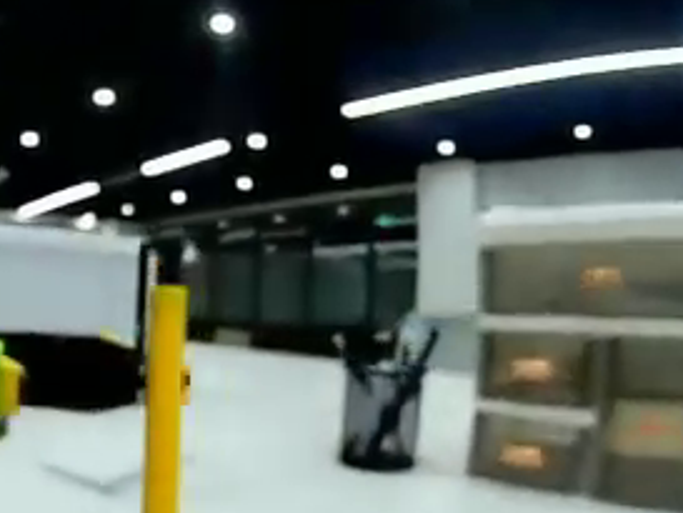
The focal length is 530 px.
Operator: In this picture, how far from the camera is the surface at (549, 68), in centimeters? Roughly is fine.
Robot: about 351 centimeters
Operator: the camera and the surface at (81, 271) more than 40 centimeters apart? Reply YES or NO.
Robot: YES
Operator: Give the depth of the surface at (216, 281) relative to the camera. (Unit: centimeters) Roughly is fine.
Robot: about 609 centimeters
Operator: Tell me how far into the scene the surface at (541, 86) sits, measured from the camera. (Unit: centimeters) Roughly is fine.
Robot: about 434 centimeters
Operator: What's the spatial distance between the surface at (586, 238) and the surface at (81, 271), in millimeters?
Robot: about 616 millimeters
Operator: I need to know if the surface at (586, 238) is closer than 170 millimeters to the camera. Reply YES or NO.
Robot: NO
